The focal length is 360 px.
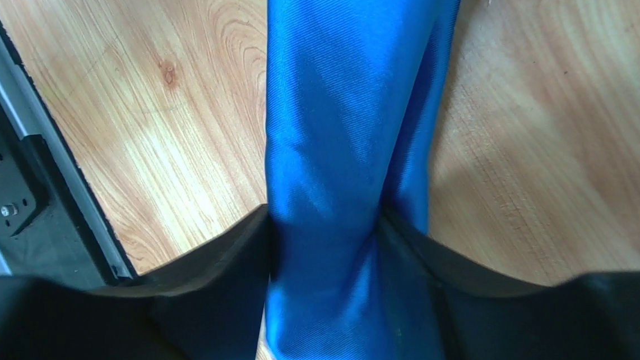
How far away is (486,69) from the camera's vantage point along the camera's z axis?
0.413 ft

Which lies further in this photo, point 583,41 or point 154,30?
point 154,30

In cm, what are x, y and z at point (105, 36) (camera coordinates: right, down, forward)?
(-12.8, -8.5, 21.5)

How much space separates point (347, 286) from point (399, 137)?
5.9 cm

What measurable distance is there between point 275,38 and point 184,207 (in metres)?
0.14

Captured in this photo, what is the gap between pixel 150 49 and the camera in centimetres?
20.0

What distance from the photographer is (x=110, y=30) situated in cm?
21.2

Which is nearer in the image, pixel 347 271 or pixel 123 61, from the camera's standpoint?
pixel 347 271

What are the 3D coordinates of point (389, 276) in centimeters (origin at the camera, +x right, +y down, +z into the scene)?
(2.4, 3.2, 12.2)

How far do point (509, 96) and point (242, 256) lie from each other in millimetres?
104

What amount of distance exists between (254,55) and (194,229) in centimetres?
10.9

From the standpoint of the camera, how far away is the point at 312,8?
0.355 feet

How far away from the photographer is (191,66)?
18.9 cm

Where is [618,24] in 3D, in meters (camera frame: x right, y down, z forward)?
(0.092, -0.048, 0.106)

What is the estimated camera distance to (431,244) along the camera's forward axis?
99mm

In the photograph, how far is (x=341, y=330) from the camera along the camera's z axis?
13.8 centimetres

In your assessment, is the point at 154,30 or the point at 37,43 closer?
the point at 154,30

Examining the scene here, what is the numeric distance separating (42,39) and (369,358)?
0.928 ft

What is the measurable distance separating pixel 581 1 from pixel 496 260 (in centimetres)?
9.4

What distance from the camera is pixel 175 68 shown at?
195 mm

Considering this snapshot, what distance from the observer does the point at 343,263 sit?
0.433ft

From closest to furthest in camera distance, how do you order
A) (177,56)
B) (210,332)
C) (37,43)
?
(210,332), (177,56), (37,43)

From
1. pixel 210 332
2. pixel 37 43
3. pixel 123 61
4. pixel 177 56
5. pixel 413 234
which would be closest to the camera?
pixel 210 332
